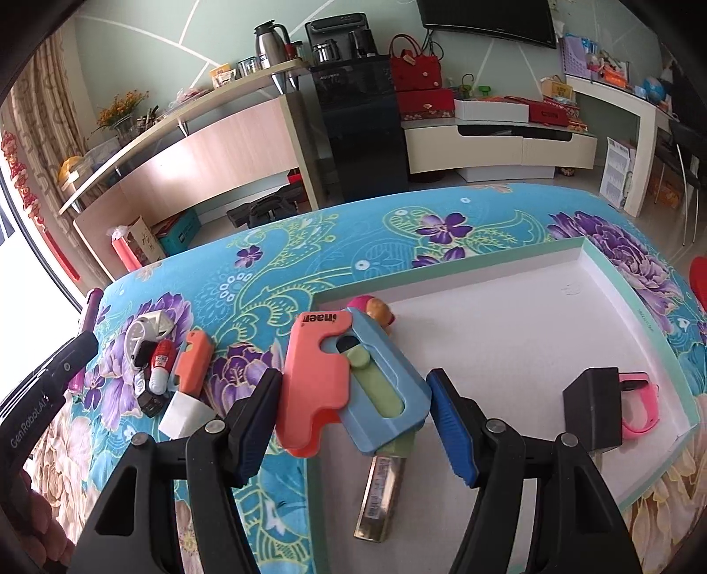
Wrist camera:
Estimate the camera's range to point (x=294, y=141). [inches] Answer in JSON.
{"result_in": 30.1}
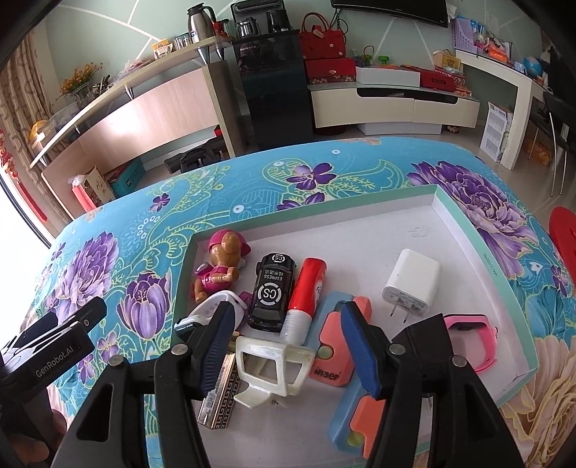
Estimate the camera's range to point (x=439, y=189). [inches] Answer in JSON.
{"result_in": 8.4}
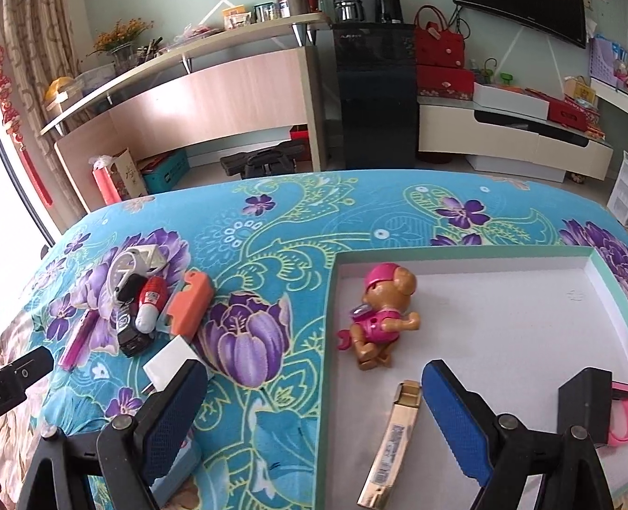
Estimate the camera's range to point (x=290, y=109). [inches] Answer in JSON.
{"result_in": 49.4}
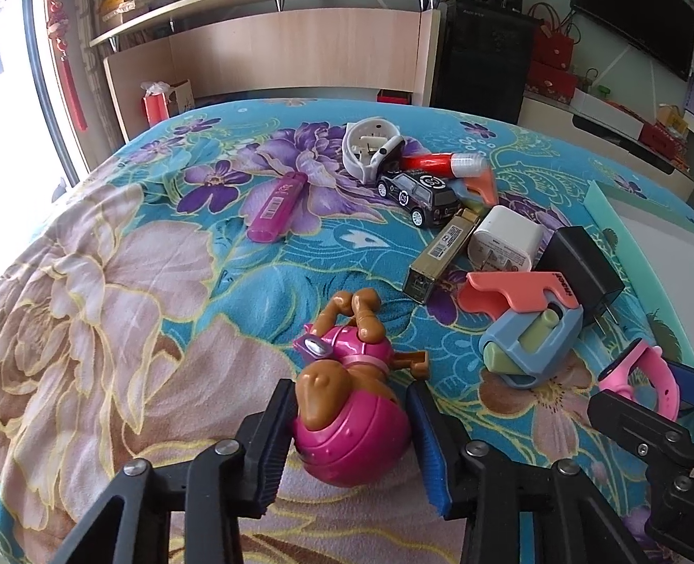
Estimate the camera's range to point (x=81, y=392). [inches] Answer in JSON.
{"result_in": 4.8}
